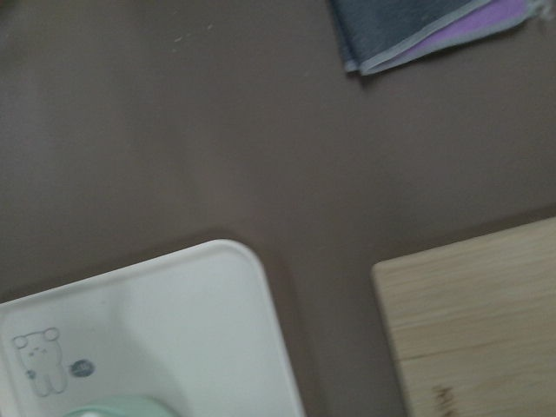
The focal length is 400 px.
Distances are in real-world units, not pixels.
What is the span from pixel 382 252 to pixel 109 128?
0.24 meters

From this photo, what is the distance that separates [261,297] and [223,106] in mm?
148

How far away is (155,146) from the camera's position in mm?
323

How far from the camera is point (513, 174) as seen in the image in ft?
0.84

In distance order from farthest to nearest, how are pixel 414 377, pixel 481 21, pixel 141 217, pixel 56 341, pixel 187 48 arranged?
1. pixel 56 341
2. pixel 141 217
3. pixel 187 48
4. pixel 414 377
5. pixel 481 21

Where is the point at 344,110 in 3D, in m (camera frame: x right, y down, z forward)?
(0.046, -0.068, 0.282)

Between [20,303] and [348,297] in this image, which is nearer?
[348,297]

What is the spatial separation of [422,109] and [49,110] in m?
0.31

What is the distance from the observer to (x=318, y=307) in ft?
0.97

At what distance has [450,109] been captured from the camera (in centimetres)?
26.3

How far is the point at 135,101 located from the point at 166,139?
1.66 inches

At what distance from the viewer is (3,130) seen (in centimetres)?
36.7

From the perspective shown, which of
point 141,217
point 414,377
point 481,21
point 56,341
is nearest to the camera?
point 481,21

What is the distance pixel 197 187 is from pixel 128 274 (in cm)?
9.7

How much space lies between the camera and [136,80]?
1.061 ft

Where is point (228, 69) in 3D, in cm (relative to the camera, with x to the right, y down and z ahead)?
(-3.8, -10.3, 30.2)

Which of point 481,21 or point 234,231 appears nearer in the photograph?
point 481,21

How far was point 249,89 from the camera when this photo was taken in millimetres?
299

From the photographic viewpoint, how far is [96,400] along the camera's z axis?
14.10 inches

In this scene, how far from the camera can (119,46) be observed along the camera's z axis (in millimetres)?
325

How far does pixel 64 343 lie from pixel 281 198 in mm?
245

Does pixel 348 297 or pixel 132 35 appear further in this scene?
pixel 132 35

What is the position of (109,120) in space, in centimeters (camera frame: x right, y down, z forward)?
(-14.0, -7.2, 33.3)
